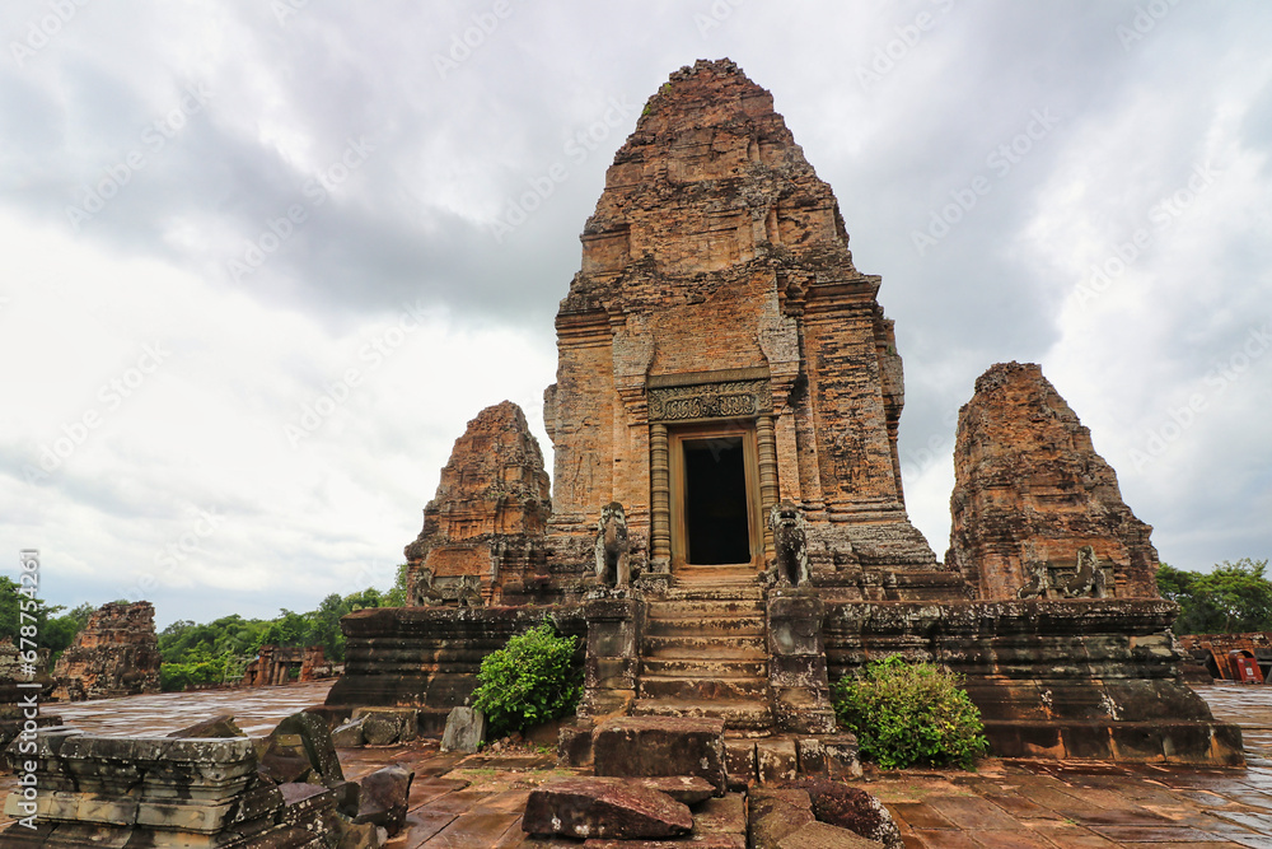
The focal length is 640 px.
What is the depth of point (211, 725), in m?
3.152
